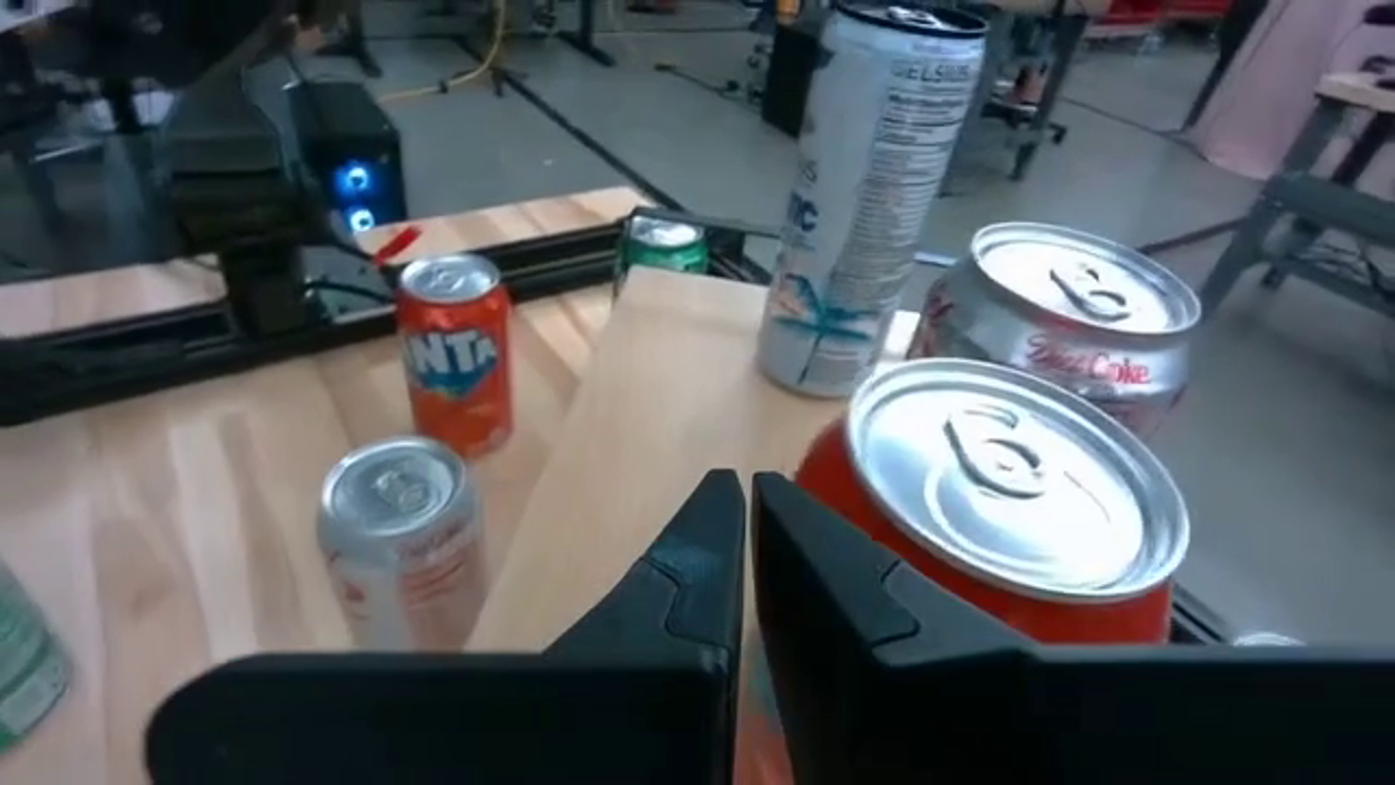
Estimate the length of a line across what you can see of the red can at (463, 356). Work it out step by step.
True size ≈ 5.9 cm
Opposite edges: (404, 356), (506, 356)
Size in the image = 506 − 404 = 102 px
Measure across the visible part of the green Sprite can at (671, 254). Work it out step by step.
True size ≈ 6.1 cm
Opposite edges: (617, 254), (707, 254)
Size in the image = 707 − 617 = 90 px
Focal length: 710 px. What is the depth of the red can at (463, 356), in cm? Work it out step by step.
Distance from the camera = focal length × true size ÷ size in the image = 710 × 5.9 ÷ 102 = 41.1 cm
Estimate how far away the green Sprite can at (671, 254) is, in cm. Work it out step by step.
Distance from the camera = focal length × true size ÷ size in the image = 710 × 6.1 ÷ 90 = 48.1 cm
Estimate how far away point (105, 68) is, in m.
0.20
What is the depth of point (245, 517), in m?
0.41
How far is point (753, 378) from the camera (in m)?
0.33
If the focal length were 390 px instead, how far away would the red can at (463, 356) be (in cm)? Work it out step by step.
Distance from the camera = focal length × true size ÷ size in the image = 390 × 5.9 ÷ 102 = 22.6 cm
